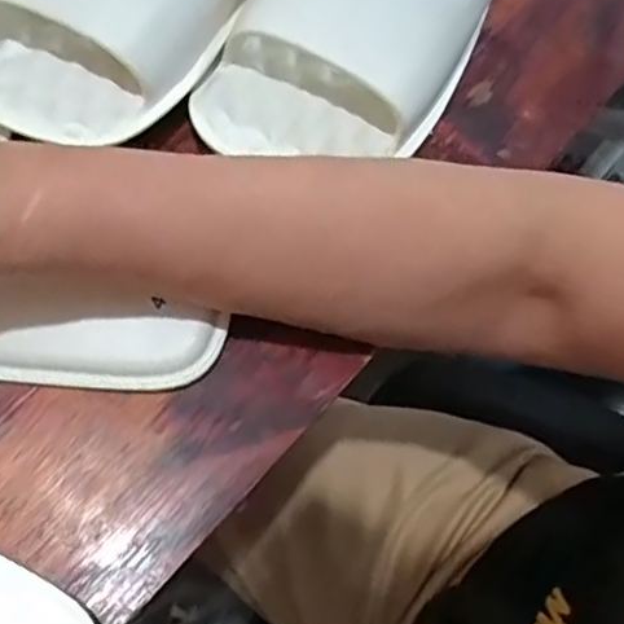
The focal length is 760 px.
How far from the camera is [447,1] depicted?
0.35m

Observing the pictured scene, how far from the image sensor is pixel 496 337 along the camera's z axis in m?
0.31

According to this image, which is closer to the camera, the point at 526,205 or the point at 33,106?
the point at 526,205

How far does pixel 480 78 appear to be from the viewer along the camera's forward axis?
38.8 cm

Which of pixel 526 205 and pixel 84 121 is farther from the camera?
pixel 84 121

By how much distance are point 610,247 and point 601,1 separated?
20.5cm

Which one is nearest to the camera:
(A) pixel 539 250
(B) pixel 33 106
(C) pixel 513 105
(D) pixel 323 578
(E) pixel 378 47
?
(A) pixel 539 250

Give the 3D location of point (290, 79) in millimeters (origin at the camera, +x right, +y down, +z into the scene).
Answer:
(-11, -108, 362)

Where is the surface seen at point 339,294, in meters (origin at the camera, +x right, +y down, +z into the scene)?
(0.010, -0.006, 0.284)

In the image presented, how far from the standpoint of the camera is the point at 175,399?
310mm

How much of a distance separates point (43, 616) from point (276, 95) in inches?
9.47

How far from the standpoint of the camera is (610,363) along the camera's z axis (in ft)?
0.96

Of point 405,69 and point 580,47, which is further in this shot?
point 580,47

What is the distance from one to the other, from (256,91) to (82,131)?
83 millimetres

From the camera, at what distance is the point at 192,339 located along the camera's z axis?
0.31 metres

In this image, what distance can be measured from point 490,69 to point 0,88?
232 millimetres

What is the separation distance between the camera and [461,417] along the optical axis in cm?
53.3

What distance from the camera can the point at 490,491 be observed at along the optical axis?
46.2 cm

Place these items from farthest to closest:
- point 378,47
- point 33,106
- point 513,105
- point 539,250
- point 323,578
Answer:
point 323,578 → point 513,105 → point 378,47 → point 33,106 → point 539,250

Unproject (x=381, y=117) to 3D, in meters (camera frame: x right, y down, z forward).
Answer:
(0.030, -0.088, 0.354)

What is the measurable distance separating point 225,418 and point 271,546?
0.624 ft

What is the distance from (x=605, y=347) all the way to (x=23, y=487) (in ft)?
0.74

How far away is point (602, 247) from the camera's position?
28.0cm
